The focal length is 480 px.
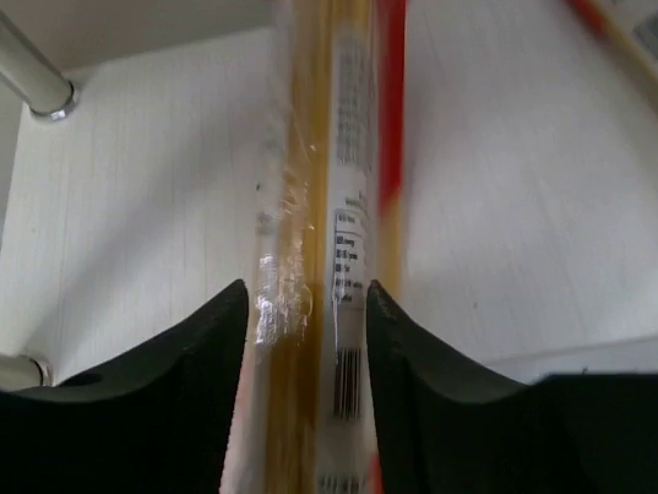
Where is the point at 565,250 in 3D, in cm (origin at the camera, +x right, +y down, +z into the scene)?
(9.7, 0.1, 19.7)

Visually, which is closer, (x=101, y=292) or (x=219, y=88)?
(x=101, y=292)

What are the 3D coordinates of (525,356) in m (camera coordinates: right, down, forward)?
(0.075, 0.042, 0.186)

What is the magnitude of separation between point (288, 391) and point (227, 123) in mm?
162

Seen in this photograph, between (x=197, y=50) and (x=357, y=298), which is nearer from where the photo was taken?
(x=357, y=298)

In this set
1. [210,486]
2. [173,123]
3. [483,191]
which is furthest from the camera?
[173,123]

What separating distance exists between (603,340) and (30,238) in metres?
0.263

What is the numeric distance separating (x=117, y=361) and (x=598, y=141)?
8.38 inches

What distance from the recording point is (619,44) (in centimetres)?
21.6

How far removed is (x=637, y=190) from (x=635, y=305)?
0.166ft

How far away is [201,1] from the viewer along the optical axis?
328 mm

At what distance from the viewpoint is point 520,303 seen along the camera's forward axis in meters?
0.192

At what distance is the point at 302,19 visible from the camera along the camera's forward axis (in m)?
0.156

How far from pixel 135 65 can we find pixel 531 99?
215 mm

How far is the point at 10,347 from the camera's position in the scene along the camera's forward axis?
21.8 cm

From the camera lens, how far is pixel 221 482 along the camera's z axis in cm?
10.9

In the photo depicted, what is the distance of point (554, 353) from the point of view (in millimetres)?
185

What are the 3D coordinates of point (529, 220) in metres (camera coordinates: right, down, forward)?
(0.085, -0.012, 0.204)

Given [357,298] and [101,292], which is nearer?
[357,298]

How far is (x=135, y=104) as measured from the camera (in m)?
0.260

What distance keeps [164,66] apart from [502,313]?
220mm

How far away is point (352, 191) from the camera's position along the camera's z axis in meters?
0.146

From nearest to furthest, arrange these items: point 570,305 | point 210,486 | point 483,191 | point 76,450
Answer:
point 76,450 → point 210,486 → point 570,305 → point 483,191
